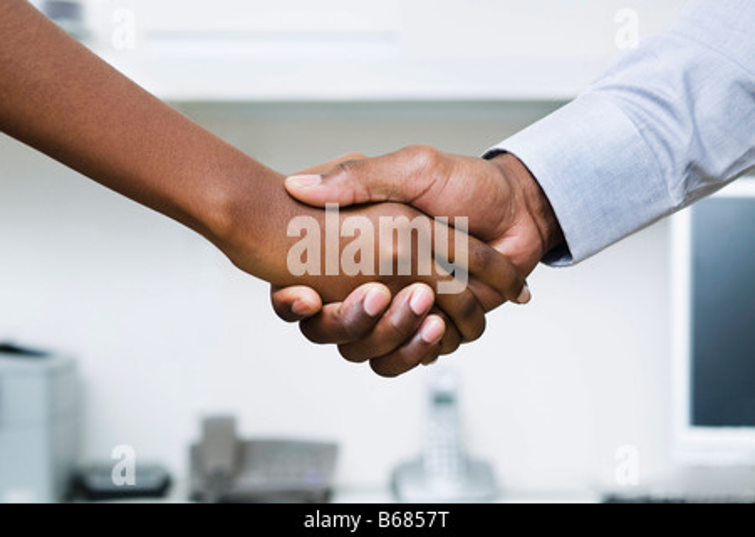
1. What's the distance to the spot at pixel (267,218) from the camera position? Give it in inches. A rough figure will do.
53
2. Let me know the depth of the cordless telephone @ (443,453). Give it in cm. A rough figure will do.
186
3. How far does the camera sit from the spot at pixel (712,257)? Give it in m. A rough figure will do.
1.83
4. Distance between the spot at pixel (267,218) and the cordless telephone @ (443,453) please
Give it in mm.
623
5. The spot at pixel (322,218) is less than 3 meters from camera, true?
Yep
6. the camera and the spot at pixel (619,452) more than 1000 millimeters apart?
Yep
